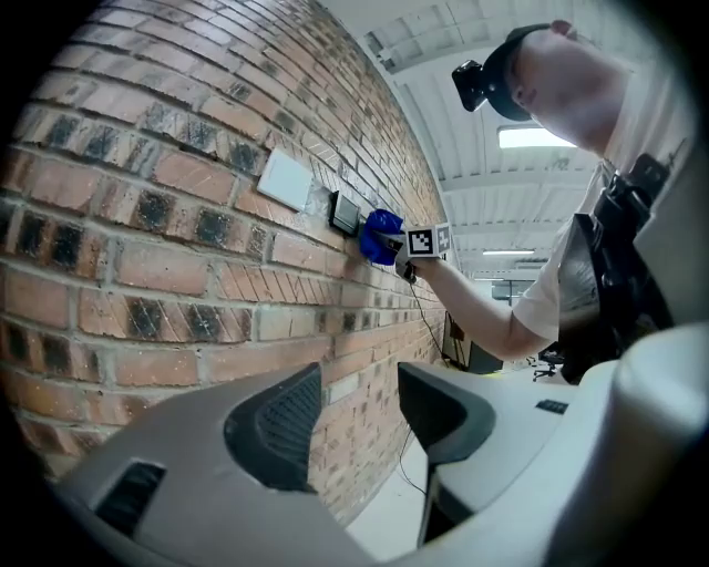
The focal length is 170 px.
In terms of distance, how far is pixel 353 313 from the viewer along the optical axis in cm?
42.4

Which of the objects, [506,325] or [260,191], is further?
[506,325]

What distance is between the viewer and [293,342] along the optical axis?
27.9cm

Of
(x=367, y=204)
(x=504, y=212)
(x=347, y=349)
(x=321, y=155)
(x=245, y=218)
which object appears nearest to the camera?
(x=245, y=218)

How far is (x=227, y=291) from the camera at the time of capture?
193mm

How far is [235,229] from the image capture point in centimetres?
19.8

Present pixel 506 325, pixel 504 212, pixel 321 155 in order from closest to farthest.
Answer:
1. pixel 506 325
2. pixel 321 155
3. pixel 504 212

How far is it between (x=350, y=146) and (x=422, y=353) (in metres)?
1.22

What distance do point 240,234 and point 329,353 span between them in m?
0.29

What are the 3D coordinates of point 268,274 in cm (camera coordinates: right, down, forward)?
(-13.6, -1.3, 24.2)

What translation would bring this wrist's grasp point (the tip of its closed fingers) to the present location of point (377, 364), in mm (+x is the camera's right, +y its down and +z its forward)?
(65, 230, 426)

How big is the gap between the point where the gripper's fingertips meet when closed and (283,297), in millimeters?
203

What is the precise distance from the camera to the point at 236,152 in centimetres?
18.0

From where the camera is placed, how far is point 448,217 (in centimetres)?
222.4

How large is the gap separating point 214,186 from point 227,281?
0.434 ft

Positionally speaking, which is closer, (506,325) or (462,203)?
(506,325)

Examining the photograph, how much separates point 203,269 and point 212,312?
57 mm

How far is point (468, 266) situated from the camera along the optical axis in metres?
3.95

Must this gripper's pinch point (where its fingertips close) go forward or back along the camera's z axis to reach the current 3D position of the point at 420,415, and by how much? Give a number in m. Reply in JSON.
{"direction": "back", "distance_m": 0.030}

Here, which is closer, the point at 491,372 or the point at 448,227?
the point at 448,227

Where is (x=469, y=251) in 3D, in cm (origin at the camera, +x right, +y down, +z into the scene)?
(274.9, -74.4, 358.1)

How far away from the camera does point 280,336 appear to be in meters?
0.26

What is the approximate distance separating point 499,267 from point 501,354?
4.92 meters

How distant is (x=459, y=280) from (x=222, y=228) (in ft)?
1.45

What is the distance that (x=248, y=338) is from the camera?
0.22m

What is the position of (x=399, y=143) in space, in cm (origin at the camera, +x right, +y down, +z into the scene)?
(22.0, -70.6, 68.9)

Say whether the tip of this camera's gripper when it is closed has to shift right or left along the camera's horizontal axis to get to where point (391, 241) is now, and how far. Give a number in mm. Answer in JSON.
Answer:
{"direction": "right", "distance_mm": 80}
